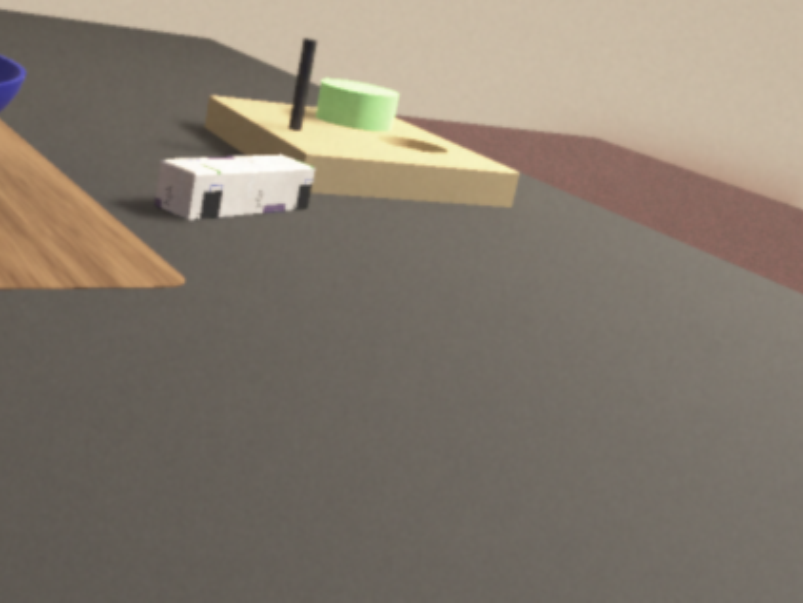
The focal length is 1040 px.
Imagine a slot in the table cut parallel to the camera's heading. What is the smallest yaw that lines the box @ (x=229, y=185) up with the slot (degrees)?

33

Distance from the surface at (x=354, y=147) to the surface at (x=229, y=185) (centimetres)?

12.5

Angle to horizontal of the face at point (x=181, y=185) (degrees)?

90

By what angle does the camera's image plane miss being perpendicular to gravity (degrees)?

73

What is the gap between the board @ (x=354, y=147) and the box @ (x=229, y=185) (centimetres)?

2.3

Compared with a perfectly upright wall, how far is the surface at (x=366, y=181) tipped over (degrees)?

0

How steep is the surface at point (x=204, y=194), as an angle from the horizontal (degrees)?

90

